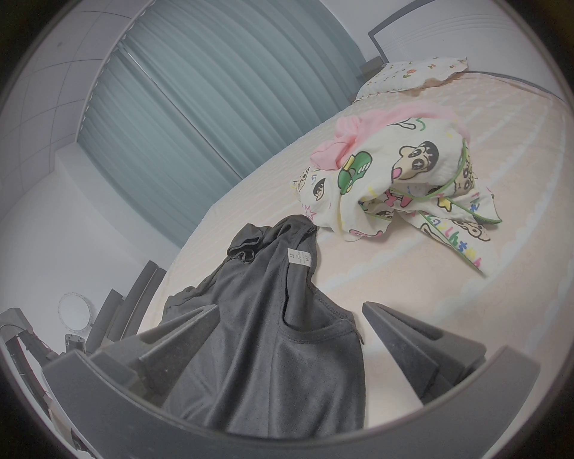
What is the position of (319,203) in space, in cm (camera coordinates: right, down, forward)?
(4.1, -3.2, 18.7)

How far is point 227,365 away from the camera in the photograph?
5.83 inches

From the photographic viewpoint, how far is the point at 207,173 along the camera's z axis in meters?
1.53

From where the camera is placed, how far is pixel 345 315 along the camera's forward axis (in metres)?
0.13

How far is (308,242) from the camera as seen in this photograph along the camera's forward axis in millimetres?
220

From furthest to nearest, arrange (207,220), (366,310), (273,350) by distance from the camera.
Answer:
(207,220) > (273,350) > (366,310)

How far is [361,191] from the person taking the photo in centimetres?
11.6

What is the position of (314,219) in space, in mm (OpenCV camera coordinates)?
(40, -14, 217)

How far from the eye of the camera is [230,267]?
303 millimetres

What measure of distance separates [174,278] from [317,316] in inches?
28.89

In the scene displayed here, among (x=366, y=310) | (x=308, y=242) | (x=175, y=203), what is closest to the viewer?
(x=366, y=310)

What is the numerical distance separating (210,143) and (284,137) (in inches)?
29.29

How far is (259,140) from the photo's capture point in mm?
1355

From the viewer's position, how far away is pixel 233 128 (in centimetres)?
126.8

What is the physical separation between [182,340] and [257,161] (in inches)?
64.12

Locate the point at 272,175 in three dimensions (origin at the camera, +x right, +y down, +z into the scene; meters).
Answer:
(-0.063, -0.248, 0.685)

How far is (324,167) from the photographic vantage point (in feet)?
0.71

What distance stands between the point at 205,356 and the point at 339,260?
0.26 m

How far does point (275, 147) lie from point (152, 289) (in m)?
2.33

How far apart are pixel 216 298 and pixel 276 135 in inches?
58.16

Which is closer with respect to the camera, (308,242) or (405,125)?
(405,125)

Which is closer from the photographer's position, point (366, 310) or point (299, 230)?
point (366, 310)

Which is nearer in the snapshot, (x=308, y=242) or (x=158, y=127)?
(x=308, y=242)
